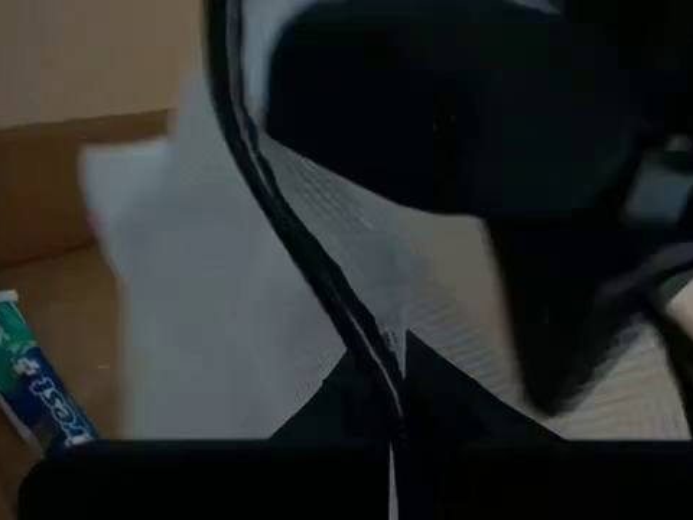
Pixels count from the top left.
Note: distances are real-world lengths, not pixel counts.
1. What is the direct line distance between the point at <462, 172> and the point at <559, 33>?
Around 1 in
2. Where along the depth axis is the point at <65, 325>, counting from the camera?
Around 15 in
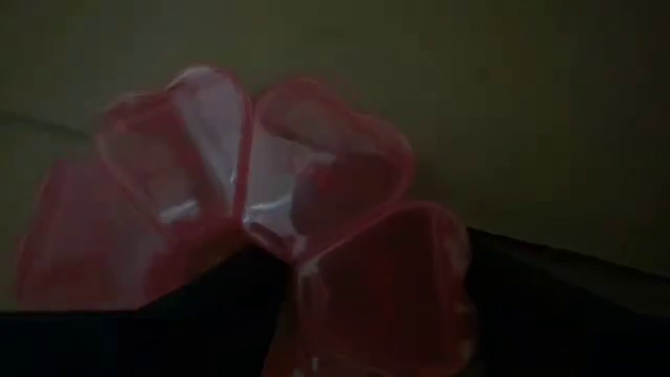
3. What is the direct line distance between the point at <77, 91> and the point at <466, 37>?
Around 6 in
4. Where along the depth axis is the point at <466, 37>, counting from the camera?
Around 4 in
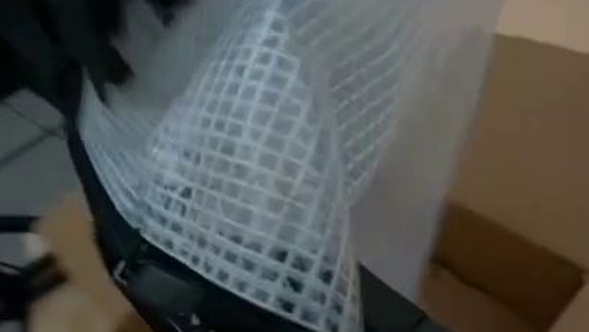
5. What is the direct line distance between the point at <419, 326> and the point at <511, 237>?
Around 15 in
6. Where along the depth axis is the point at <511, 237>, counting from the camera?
Around 16 in
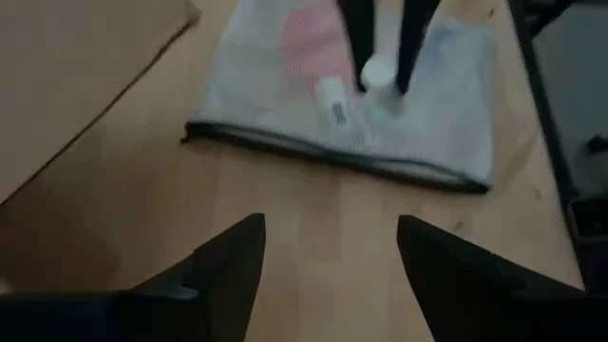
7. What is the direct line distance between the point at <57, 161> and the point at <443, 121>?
Around 17 in
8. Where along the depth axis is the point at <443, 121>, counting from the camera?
Around 14 in
